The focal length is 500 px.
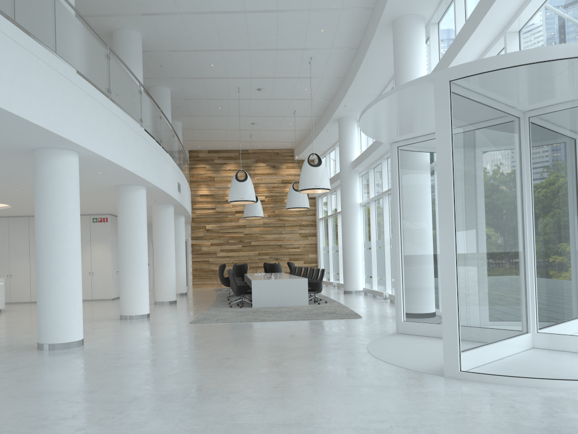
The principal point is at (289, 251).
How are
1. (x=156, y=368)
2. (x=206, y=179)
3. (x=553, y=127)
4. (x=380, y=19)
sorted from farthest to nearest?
(x=206, y=179) > (x=380, y=19) > (x=156, y=368) > (x=553, y=127)

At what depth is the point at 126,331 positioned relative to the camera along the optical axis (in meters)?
9.43

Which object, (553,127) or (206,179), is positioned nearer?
(553,127)

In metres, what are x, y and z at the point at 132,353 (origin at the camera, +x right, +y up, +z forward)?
(-2.23, -1.45, 7.15)

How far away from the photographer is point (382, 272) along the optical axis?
15989mm

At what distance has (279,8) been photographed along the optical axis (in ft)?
35.6

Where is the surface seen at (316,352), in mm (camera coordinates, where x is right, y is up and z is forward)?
(377, -1364, 6755)

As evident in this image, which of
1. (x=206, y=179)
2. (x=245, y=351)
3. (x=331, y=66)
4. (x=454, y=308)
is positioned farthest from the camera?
(x=206, y=179)

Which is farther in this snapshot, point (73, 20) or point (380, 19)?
point (380, 19)

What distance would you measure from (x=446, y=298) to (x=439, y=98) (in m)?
2.08

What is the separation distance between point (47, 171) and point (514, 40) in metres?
6.96

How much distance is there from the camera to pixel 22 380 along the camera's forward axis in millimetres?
5661

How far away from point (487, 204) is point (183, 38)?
9.73m

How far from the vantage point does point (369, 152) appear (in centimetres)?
1500

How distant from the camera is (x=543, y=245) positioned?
15.4 ft

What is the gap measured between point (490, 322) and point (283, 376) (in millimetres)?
2219

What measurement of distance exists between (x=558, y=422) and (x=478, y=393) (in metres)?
0.88

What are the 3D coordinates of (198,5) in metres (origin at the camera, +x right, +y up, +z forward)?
(-1.91, 5.21, 10.60)

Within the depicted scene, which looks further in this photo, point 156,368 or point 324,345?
point 324,345

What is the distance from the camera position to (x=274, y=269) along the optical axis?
20.3 meters

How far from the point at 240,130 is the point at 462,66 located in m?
16.7

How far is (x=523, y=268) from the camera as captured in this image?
4.77m

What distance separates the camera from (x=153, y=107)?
12.1m
